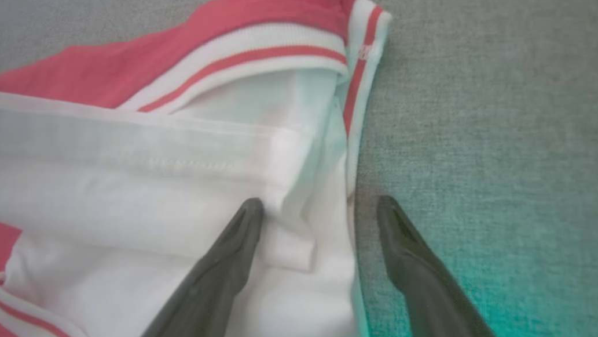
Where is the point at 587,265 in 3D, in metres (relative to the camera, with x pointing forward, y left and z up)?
(0.075, -0.085, -0.028)

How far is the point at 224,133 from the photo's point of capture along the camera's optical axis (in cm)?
10.4

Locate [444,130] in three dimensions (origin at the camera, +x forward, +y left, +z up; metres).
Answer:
(0.098, -0.051, 0.013)

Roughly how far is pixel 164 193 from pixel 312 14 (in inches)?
3.25

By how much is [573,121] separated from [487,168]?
0.03m

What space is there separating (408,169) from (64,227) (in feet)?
0.43

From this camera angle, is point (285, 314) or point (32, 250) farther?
point (32, 250)

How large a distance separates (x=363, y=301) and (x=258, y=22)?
0.10 meters

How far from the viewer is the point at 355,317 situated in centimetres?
8.3

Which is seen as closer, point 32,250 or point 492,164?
point 492,164

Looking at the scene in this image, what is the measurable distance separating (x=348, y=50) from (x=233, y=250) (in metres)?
0.08

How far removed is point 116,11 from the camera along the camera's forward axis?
0.17 meters

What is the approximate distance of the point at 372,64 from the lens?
0.349 ft

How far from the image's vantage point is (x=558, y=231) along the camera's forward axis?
0.08 m

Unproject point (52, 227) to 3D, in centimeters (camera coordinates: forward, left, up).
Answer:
(11.1, 9.5, -2.3)

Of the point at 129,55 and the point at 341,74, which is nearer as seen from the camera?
the point at 341,74

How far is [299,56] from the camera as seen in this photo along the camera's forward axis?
0.10 meters

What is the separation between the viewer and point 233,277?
81 millimetres

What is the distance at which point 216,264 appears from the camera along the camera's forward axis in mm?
78

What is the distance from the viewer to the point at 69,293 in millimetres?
109
